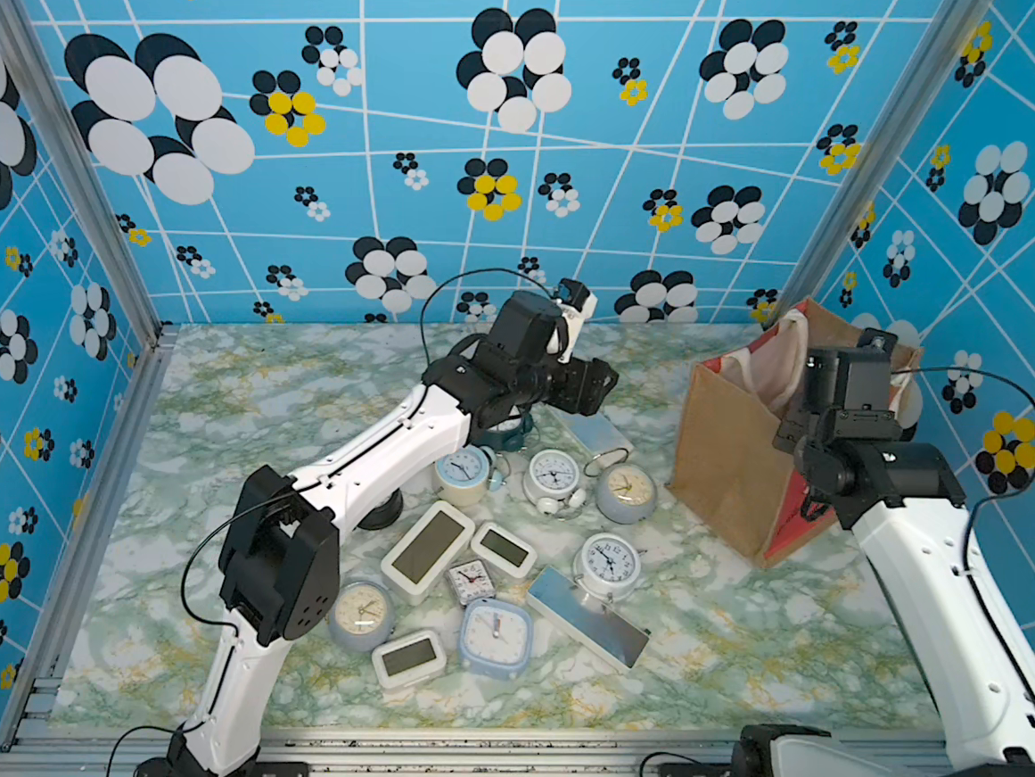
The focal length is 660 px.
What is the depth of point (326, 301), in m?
1.23
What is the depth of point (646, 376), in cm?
116.7
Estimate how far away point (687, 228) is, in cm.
110.0
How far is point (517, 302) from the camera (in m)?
0.67
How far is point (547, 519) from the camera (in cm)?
97.3
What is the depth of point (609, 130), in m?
0.98
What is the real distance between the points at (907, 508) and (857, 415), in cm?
10.0
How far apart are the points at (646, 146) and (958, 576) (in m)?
0.72
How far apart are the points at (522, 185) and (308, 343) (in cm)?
47.5
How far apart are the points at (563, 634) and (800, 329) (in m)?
0.54
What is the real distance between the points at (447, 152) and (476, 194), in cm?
8.9
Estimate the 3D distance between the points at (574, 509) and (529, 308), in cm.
42.7
